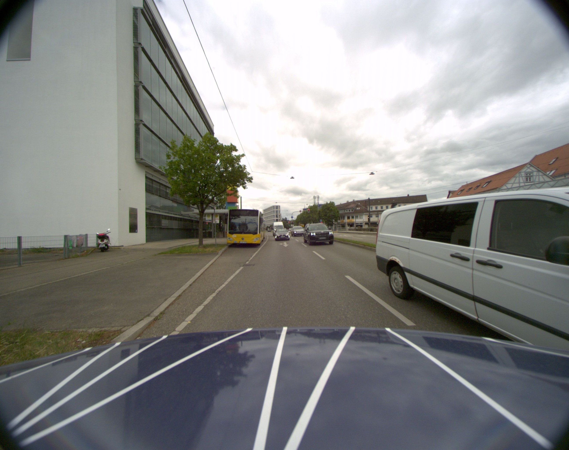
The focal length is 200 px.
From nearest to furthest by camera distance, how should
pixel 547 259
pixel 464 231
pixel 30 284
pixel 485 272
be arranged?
pixel 547 259, pixel 485 272, pixel 464 231, pixel 30 284

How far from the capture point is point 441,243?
2.88 m

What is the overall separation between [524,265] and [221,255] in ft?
38.4

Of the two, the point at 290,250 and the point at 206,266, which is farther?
the point at 290,250

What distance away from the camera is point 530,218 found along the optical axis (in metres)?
2.15

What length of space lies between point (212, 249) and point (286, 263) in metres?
6.70

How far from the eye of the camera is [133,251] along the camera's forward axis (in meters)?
13.0

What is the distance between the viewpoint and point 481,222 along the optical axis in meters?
2.46

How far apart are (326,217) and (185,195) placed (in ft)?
222

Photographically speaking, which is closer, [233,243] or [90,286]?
[90,286]

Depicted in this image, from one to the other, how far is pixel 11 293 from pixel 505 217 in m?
9.97

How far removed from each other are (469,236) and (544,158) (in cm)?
6936

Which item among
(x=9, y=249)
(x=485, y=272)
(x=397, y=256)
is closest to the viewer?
(x=485, y=272)

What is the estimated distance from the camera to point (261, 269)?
26.5ft

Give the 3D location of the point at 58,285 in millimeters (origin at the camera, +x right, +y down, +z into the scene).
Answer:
(-6598, 1677, 5791)

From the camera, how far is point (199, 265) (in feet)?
28.4

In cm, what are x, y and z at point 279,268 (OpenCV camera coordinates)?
(-24, 166, 806)

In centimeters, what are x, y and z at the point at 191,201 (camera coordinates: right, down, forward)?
(-621, -169, 1316)

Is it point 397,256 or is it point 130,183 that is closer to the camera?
point 397,256

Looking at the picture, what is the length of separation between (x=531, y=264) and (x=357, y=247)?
11.7 m

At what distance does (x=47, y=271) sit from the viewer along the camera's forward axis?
730 centimetres

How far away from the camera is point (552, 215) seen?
2.08m

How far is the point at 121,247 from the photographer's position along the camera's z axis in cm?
1464
